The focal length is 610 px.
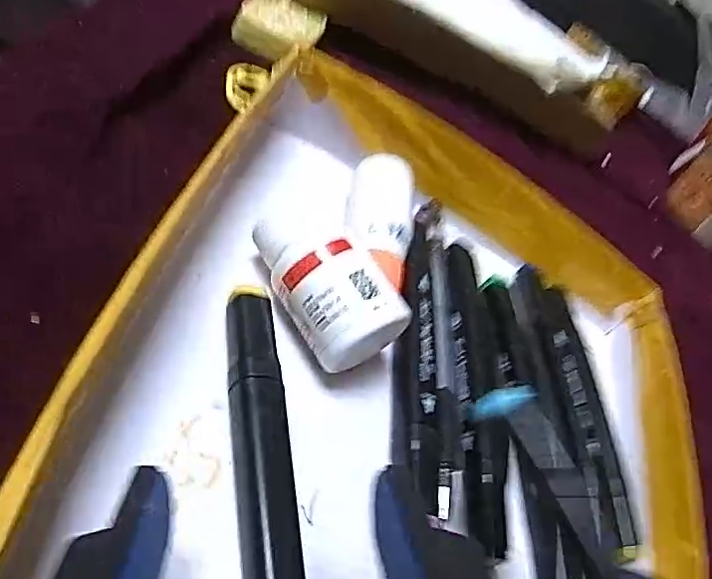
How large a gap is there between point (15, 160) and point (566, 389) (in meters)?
0.237

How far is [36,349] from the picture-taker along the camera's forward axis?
0.511 ft

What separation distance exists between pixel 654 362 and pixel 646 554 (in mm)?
99

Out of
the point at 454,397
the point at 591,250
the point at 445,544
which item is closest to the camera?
the point at 445,544

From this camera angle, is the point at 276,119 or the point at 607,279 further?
the point at 607,279

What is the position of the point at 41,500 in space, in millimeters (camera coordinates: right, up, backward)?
(-74, -50, -126)

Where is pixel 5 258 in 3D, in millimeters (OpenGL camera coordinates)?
(-106, 11, -165)

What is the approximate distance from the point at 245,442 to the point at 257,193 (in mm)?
113

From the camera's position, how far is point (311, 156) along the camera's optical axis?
27.4cm

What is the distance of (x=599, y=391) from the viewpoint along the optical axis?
26.7 centimetres

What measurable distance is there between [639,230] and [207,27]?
36.4 cm

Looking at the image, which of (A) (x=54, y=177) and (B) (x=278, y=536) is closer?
(B) (x=278, y=536)

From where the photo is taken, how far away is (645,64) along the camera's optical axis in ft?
4.772

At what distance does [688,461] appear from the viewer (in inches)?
9.14

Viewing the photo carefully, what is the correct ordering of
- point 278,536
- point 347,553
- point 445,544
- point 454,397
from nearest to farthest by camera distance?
point 445,544
point 278,536
point 347,553
point 454,397

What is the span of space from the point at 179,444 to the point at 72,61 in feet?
0.575

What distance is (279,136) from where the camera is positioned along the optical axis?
0.272m

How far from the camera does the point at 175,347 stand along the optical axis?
17.9cm

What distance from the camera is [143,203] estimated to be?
0.684 ft

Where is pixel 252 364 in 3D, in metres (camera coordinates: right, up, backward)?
(-0.030, -0.022, -0.176)

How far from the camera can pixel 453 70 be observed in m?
0.402

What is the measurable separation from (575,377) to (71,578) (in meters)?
0.231

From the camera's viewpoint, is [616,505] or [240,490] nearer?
[240,490]
